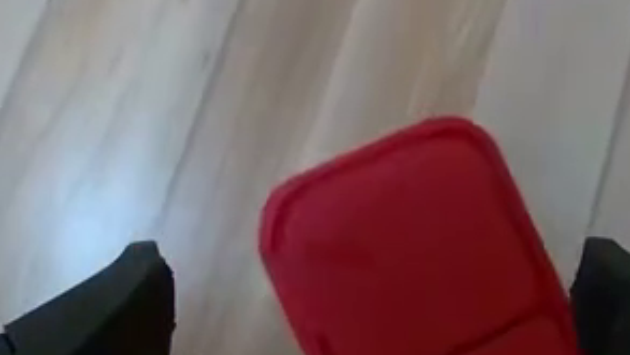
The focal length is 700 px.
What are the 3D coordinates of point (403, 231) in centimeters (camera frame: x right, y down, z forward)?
(1.6, 1.0, 12.5)

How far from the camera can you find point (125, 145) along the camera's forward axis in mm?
205

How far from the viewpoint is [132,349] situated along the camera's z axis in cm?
8.5

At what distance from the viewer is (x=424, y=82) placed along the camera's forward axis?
216mm

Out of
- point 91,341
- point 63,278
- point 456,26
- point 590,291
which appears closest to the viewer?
point 91,341

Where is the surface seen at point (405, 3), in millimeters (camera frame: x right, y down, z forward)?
(28, -55, 219)

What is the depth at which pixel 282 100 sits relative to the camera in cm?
21.1

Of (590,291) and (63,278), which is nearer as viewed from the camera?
(590,291)

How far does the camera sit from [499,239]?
0.126m

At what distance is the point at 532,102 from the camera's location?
0.218 m

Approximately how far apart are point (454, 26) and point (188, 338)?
0.409 ft

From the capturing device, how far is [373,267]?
124mm

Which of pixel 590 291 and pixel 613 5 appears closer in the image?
pixel 590 291

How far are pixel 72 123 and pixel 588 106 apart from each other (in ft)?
0.521

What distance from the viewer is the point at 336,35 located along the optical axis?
215 mm

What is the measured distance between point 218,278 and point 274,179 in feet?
0.109

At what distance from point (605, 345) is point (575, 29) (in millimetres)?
150

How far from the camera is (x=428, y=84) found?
0.216m

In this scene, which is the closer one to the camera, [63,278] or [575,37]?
[63,278]

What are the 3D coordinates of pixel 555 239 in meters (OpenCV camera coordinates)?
(0.073, 0.019, 0.213)

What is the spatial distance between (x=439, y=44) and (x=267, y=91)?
0.056 m

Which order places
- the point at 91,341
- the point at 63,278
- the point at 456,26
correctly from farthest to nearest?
1. the point at 456,26
2. the point at 63,278
3. the point at 91,341

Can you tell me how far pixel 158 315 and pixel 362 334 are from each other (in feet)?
0.134
